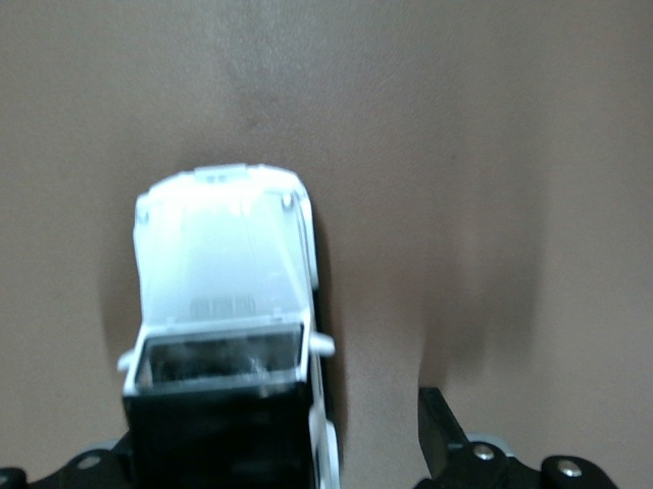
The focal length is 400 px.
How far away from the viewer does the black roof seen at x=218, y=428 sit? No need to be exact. 11 centimeters
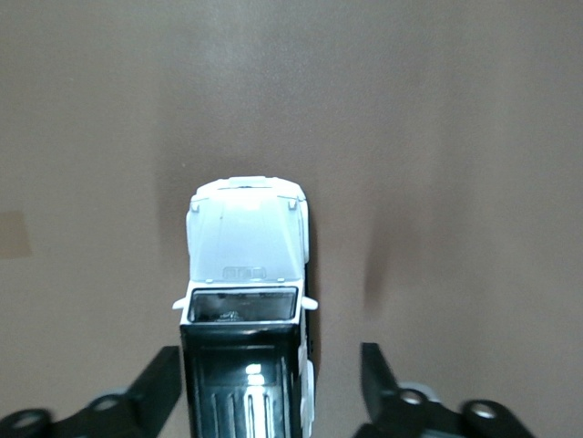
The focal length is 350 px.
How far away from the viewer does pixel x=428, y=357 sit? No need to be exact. 18 centimeters
